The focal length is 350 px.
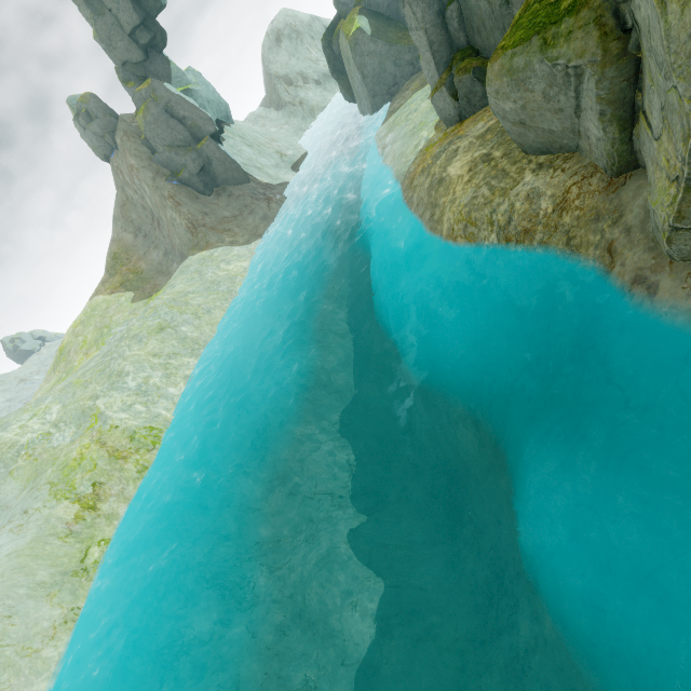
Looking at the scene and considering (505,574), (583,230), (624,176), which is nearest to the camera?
(624,176)

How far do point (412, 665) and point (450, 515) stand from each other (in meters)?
5.98

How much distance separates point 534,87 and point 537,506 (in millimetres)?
9049

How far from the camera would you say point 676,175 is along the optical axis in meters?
4.59

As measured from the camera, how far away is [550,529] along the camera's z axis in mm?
7234

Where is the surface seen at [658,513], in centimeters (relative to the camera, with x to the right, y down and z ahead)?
(521, 280, 576)

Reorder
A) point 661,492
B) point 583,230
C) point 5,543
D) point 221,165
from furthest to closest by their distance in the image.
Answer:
point 221,165 > point 5,543 > point 583,230 > point 661,492

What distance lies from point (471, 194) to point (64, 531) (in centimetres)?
2212

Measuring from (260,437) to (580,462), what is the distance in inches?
595

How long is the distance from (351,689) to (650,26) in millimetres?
17221

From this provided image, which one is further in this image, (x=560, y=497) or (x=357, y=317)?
(x=357, y=317)

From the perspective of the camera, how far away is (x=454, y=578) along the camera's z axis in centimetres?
1395

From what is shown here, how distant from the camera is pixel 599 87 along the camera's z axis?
6.19m

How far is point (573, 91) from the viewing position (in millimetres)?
6801

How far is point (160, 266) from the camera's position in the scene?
35312mm

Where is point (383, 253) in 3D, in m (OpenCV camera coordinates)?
(1.86, -4.48, 16.78)

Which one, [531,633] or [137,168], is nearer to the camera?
[531,633]

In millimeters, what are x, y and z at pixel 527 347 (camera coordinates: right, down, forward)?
(5048, 45, 9586)

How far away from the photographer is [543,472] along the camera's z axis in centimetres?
783

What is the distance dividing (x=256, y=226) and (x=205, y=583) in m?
27.6

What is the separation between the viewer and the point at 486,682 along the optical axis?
10.1m

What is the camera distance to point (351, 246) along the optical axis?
90.8ft

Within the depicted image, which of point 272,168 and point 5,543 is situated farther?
point 272,168
